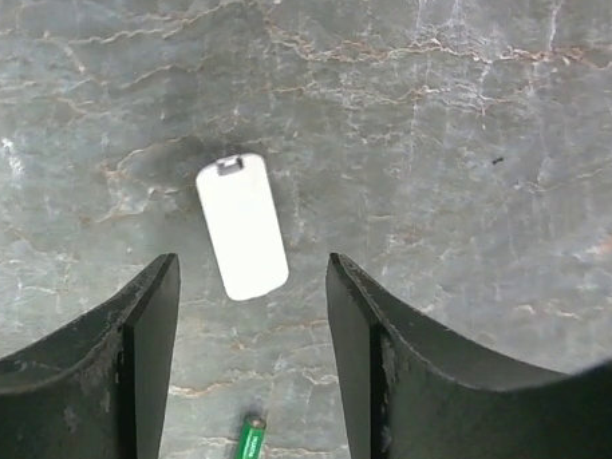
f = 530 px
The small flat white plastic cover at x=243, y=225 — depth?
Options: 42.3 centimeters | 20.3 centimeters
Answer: 20.3 centimeters
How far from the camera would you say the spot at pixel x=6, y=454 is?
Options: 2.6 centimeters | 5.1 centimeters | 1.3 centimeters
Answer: 5.1 centimeters
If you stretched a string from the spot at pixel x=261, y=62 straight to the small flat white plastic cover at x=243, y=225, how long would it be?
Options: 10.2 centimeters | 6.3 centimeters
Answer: 6.3 centimeters
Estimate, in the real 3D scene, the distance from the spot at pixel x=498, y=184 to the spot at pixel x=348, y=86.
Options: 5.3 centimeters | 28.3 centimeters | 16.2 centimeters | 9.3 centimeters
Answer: 9.3 centimeters
